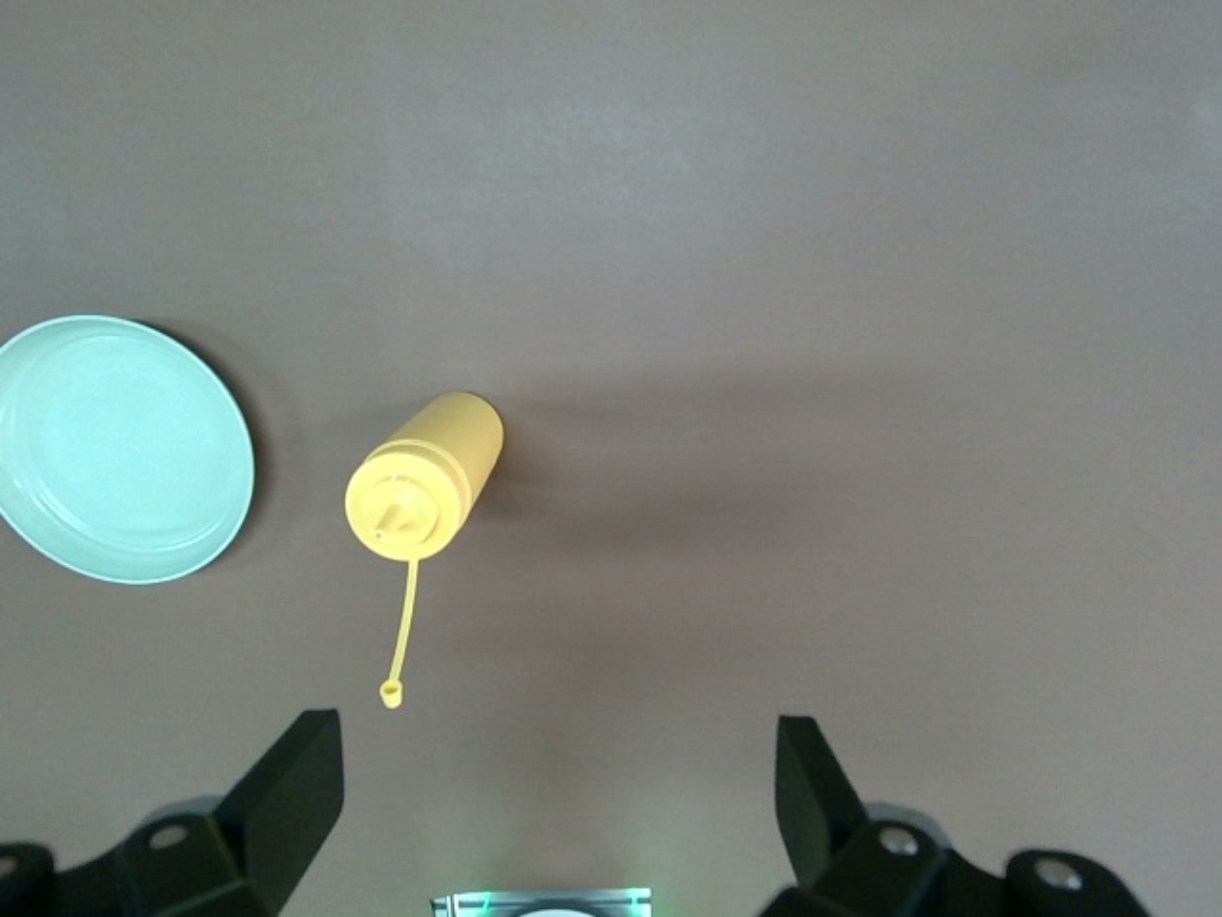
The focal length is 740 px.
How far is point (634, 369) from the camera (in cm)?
53.5
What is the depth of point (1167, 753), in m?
0.630
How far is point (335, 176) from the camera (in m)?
0.499
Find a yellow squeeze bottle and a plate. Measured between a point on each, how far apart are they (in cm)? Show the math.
Yellow squeeze bottle: at (409, 497), depth ~ 38.3 cm
Plate: at (125, 438), depth ~ 54.2 cm
Offset in the image plane ~ 25.9 cm
Depth offset = 54.2 - 38.3 = 15.9 cm
Straight-line distance = sqrt(offset in the image plane**2 + depth offset**2) = sqrt(25.9**2 + 15.9**2) = 30.4 cm
